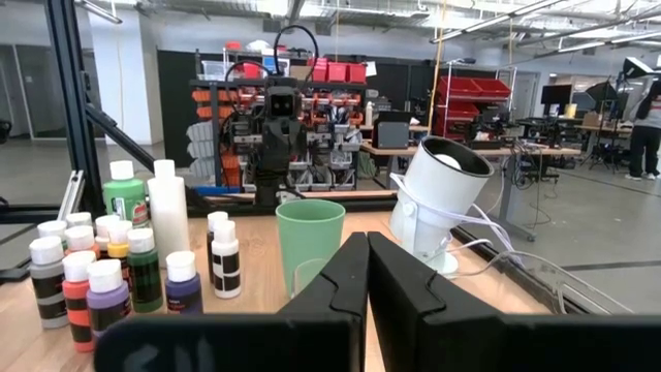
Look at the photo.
How far in front of the tool tip does the larger white bottle at (166, 187) sit along the gripper's axis, ignoring sideways offset?
35.6 cm
Find: distance between gripper tips and the white cap at (46, 253).
40.5 cm
Tell me whether the larger white bottle at (166, 187) is left or right of the end effector.
Left
